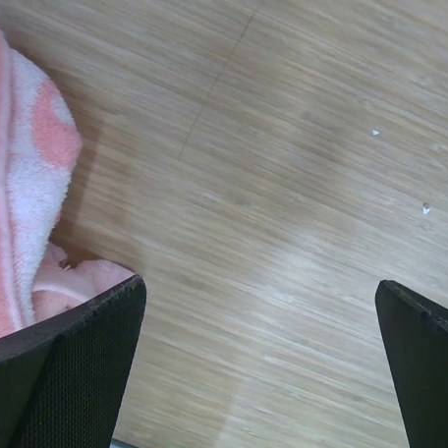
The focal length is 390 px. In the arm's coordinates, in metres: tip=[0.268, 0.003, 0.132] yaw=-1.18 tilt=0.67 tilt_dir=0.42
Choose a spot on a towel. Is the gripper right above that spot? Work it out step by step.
Towel: at (20, 144)
Going straight down, the gripper lands at: (268, 228)
Gap right in the picture ≈ -0.130 m
Gap up in the picture ≈ 0.055 m
Picture right, in the arm's axes = (cos(yaw), sin(yaw)) = (cos(-1.18), sin(-1.18)) = (0.381, -0.925)
Picture up, in the arm's axes = (-sin(yaw), cos(yaw)) = (0.925, 0.381)
Move = gap right × picture right + gap up × picture up = -0.130 × (0.381, -0.925) + 0.055 × (0.925, 0.381) = (0.001, 0.141) m
Target = tip + move = (0.268, 0.003) + (0.001, 0.141) = (0.269, 0.144) m
Length of the move = √(0.001² + 0.141²) = 0.141 m
Lined up (within 0.02 m)? 0.141 ≥ 0.02, so no
